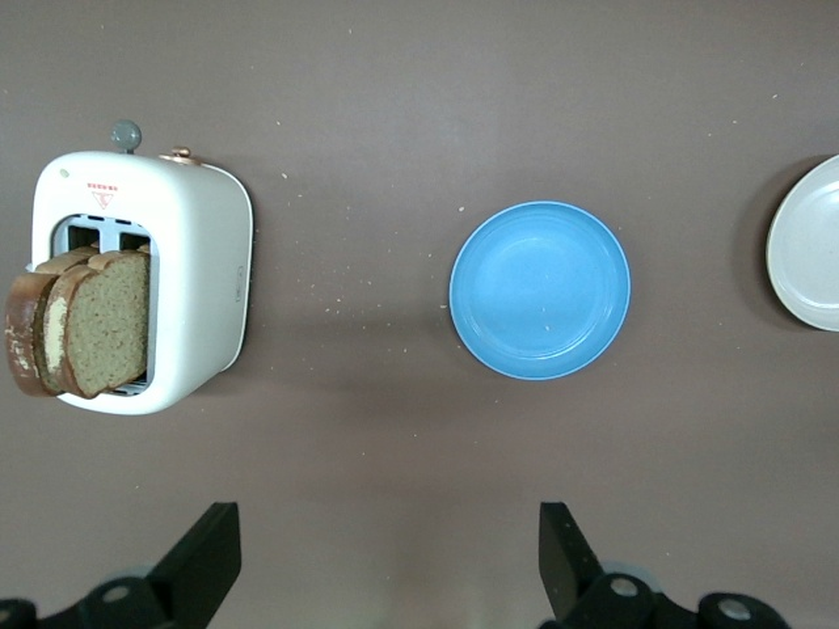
Measured in real life, the narrower of the blue plate near (540, 275) and the slice is the slice.
From the camera's view, relative to the blue plate near (540, 275), the slice is on the left.
To place the blue plate near (540, 275) at the toaster, the robot would have to move it horizontally to the left in the image.
the slice is the destination; in depth from the camera, the blue plate near (540, 275) goes closer
the on-screen vertical direction for getting the slice to the toaster is up
